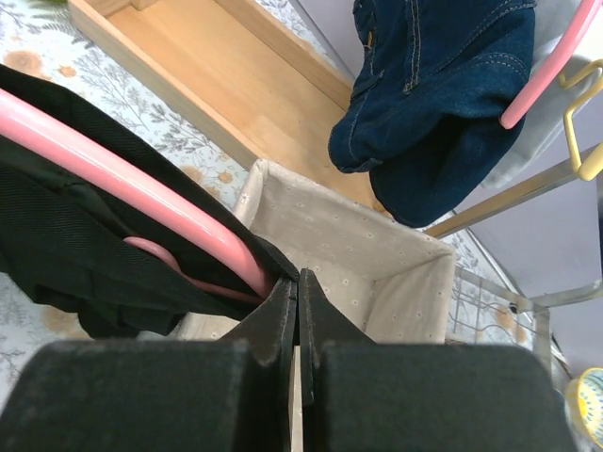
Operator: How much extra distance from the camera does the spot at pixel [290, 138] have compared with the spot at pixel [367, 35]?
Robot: 0.170 m
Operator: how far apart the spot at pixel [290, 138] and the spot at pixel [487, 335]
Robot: 0.463 m
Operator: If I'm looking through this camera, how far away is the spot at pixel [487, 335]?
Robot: 0.610 m
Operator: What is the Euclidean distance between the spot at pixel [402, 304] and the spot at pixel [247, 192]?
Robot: 0.239 m
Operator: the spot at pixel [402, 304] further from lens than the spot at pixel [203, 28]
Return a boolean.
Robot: false
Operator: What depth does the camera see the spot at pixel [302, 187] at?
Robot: 0.392 m
